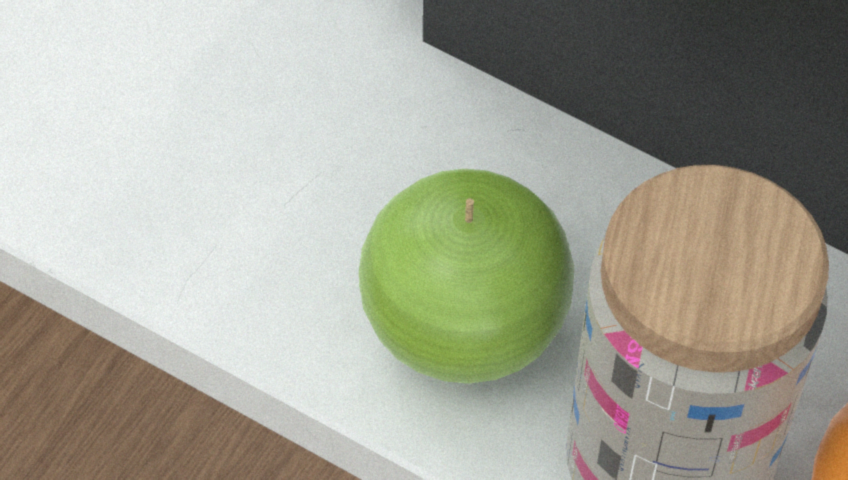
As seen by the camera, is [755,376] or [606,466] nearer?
[755,376]

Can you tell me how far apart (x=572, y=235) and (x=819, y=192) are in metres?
0.089

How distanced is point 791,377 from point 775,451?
53 millimetres

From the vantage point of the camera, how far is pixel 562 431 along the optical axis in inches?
26.53

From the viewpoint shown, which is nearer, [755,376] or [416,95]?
[755,376]

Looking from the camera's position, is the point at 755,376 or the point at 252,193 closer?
the point at 755,376

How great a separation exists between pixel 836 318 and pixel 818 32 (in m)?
0.114

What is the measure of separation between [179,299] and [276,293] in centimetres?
3.4

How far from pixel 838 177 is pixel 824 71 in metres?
0.050

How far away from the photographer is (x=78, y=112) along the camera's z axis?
748mm

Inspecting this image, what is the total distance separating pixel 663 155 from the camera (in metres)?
0.734

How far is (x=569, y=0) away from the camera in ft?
2.294

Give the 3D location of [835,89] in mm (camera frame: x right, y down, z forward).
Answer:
(135, -50, 654)

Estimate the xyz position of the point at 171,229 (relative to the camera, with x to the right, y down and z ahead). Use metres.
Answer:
(-0.091, -0.004, 0.719)

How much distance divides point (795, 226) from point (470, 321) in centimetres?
11.8

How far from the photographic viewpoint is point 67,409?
170.0 cm

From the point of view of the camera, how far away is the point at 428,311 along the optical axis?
0.637 metres

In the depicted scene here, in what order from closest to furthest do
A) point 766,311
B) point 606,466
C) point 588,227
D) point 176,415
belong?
point 766,311 → point 606,466 → point 588,227 → point 176,415

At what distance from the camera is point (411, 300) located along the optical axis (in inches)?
25.14

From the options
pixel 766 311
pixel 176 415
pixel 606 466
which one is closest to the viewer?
pixel 766 311

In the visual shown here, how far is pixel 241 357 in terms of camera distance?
689 mm

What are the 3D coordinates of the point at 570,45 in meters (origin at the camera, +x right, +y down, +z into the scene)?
(0.053, -0.070, 0.718)

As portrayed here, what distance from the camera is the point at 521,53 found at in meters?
0.738
